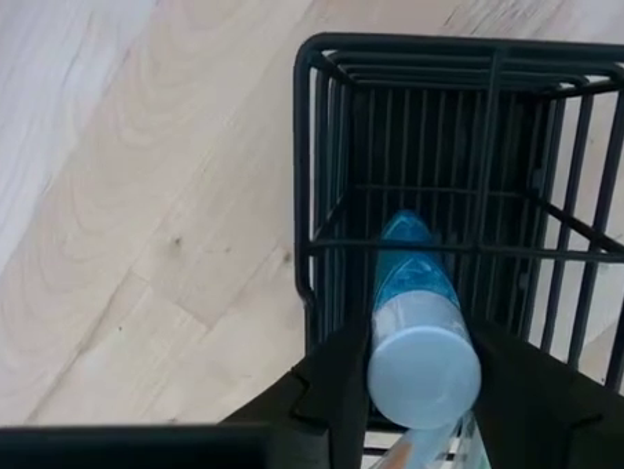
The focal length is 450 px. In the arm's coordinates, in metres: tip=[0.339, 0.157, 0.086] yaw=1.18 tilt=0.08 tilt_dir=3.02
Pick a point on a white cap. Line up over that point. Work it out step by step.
White cap: pixel (424, 374)
Spot straight below the gripper: (415, 330)
Offset right in the picture ≈ 0.000 m
Offset up in the picture ≈ 0.003 m
Picture right, in the arm's axes = (cos(yaw), sin(yaw)) = (cos(1.18), sin(1.18)) = (0.381, 0.925)
Picture up, in the arm's axes = (-sin(yaw), cos(yaw)) = (-0.925, 0.381)
Move = offset right × picture right + offset up × picture up = 0.000 × (0.381, 0.925) + 0.003 × (-0.925, 0.381) = (-0.003, 0.001) m
New position = tip + move = (0.339, 0.157) + (-0.003, 0.001) = (0.336, 0.158) m
Length of the move = √((-0.003)² + 0.001²) = 0.003 m
Lined up to begin with (within 0.02 m)? 0.003 < 0.02, so yes
